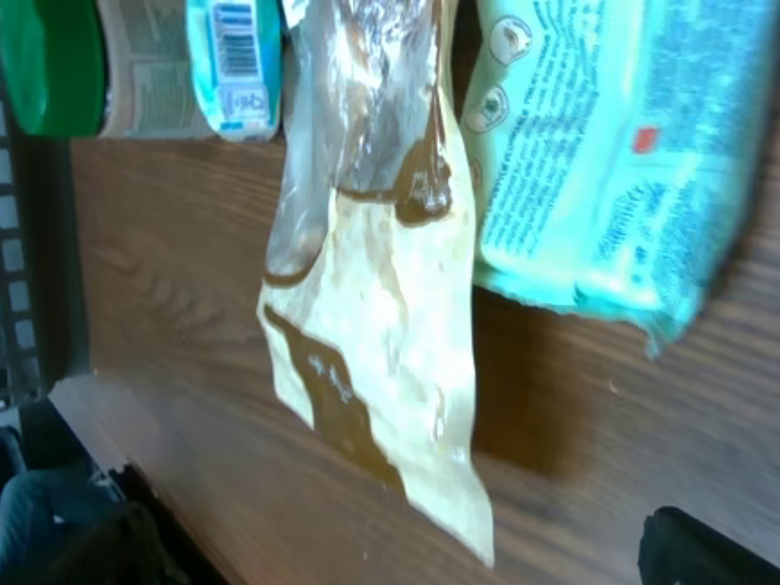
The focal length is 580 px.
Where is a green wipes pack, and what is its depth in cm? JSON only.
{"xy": [614, 119], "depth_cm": 12.5}
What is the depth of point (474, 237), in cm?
14.4
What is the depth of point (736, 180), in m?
0.115
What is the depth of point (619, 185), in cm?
12.5
